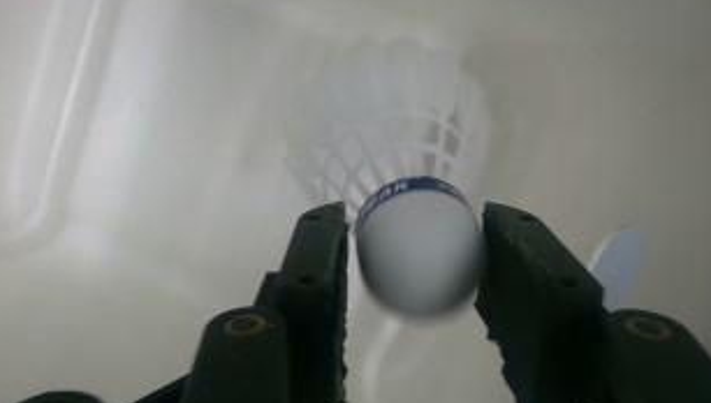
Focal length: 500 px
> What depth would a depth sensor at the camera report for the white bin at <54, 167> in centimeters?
26.0
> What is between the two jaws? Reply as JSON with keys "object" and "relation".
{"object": "shuttlecock", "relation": "between the gripper jaws"}
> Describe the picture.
A black gripper has its two jaws on either side of the rounded tip of a white shuttlecock, over a pale surface.
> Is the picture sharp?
No, it's rather blurry
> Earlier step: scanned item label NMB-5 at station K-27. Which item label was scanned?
The scanned item label was NMB-5.
